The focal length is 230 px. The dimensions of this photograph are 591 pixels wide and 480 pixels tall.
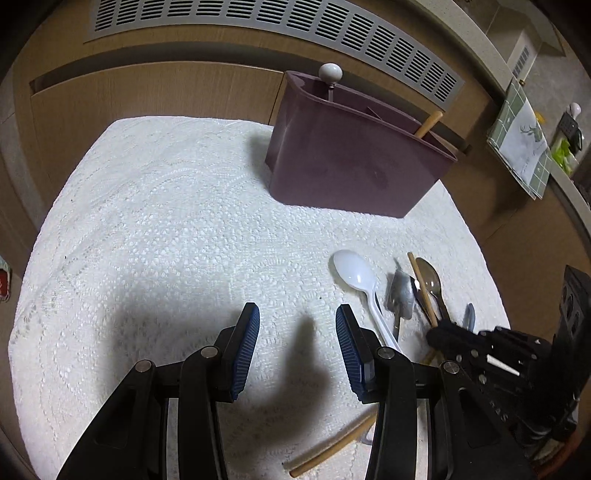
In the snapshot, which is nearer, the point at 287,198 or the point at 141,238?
the point at 141,238

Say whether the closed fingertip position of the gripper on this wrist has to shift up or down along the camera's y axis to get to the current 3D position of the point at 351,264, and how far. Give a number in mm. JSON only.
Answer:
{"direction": "up", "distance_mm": 23}

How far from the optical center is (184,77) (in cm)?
20.6

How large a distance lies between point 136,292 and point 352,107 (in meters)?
0.259

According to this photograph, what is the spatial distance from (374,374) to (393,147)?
0.174 m

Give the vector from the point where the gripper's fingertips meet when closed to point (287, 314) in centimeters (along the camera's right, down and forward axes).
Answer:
(-0.6, 0.9, 2.0)

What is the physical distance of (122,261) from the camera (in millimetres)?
127

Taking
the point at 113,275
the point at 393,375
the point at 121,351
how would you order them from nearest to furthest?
the point at 393,375
the point at 121,351
the point at 113,275

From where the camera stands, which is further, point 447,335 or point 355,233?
point 355,233

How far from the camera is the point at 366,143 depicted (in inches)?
6.40

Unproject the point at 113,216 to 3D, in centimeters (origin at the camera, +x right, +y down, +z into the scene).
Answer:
(-14.9, -2.7, 14.1)

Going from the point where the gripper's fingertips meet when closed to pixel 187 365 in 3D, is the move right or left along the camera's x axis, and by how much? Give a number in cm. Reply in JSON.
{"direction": "left", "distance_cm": 3.9}

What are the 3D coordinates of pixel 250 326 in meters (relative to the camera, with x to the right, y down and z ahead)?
(-0.021, 0.036, 0.101)

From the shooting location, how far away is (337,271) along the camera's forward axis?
181 millimetres

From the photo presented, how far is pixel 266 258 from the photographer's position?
17.1cm

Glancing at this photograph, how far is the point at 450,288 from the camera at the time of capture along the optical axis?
0.225 m

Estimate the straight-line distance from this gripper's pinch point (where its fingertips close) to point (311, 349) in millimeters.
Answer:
35

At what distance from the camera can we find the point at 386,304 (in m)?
0.183

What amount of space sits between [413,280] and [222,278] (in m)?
0.171

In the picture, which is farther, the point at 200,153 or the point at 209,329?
the point at 200,153

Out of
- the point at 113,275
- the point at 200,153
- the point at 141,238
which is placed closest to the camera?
the point at 113,275

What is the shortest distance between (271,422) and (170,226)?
0.506 ft

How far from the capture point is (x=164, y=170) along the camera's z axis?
185 millimetres

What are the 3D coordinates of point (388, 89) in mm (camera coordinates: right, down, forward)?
(142, -246, 264)

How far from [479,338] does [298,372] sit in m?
0.149

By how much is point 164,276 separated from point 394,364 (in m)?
0.143

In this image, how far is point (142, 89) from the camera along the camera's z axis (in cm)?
19.7
